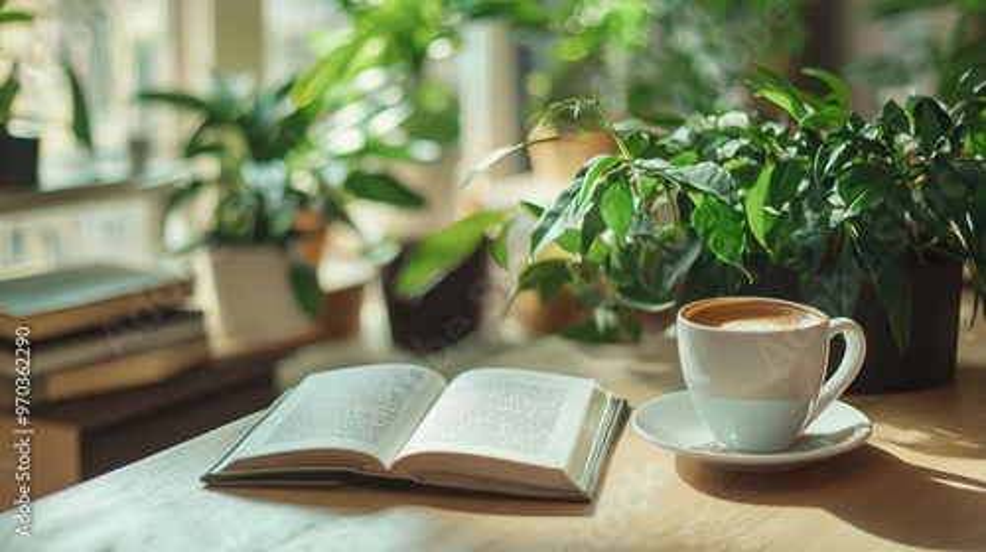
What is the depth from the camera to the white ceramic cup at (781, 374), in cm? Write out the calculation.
Edge pixels: (678, 355), (865, 355)
Real size across the line of sight ≈ 14.0 cm
Apparent size = 865 - 678 = 187 px
Focal length ≈ 1380 px
Depth = focal length · real size / apparent size = 1380 · 14.0 / 187 = 103.3 cm
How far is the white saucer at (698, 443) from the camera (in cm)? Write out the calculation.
Edge pixels: (631, 423), (868, 439)
Real size across the line of sight ≈ 18.8 cm
Apparent size = √((868 - 631)² + (439 - 423)²) = 238 px
Depth = focal length · real size / apparent size = 1380 · 18.8 / 238 = 109.0 cm
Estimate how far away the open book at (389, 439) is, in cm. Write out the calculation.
Edge pixels: (253, 426), (613, 442)
Real size across the line of sight ≈ 28.1 cm
Apparent size = √((613 - 253)² + (442 - 426)²) = 360 px
Depth = focal length · real size / apparent size = 1380 · 28.1 / 360 = 107.7 cm
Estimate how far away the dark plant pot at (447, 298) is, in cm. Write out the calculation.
Edge pixels: (416, 242), (416, 354)
Real size across the line of sight ≈ 21.3 cm
Apparent size = 354 - 242 = 112 px
Depth = focal length · real size / apparent size = 1380 · 21.3 / 112 = 262.4 cm
